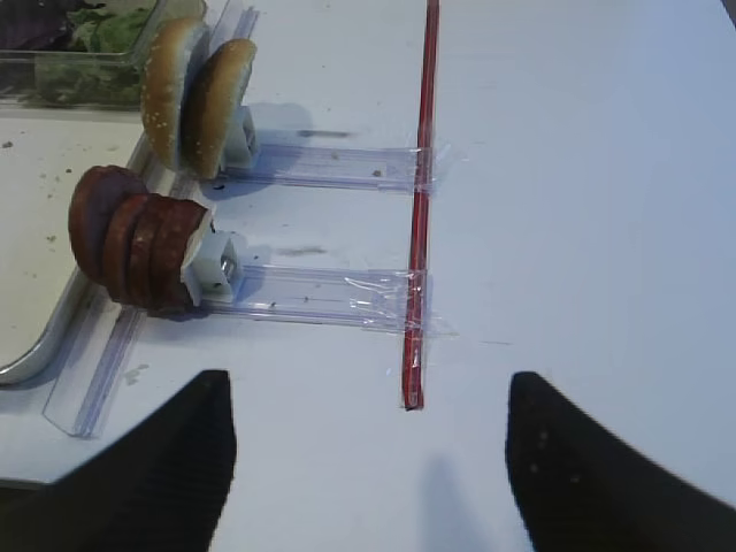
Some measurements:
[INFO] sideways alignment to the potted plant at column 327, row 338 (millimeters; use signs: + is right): not in view
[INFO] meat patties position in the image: column 131, row 236
